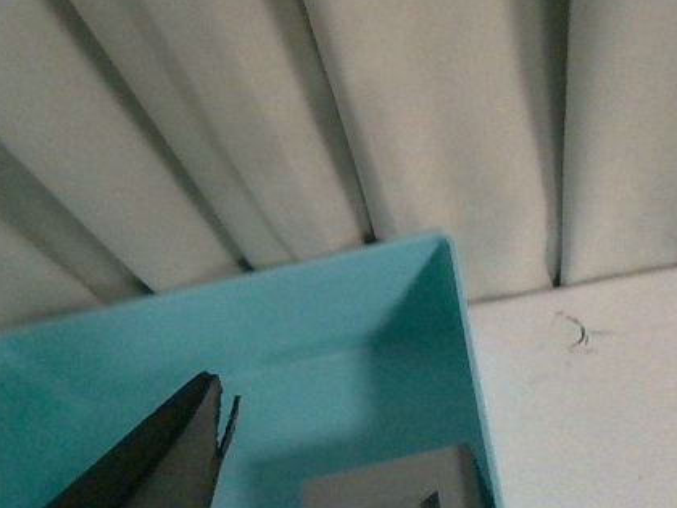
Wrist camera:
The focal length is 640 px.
(1) Taking depth into account, what's the distance between the surface at (640, 91) and the surface at (326, 334)?
Solution: 26.8 cm
(2) Tell me how far into the scene the surface at (215, 274) sits, measured from the camera.
Solution: 43.7 cm
(3) whats closer to the camera the surface at (610, 191) or the surface at (555, 310)
Solution: the surface at (610, 191)
(4) The surface at (211, 65) — depth?
Solution: 28.2 cm
(5) Let me know the depth of the surface at (326, 334).
Solution: 46.3 cm
(6) depth from camera for the surface at (576, 29)
Solution: 26.1 cm
(7) How far into the scene is the surface at (640, 91), counting from the camera?
Solution: 28.3 cm
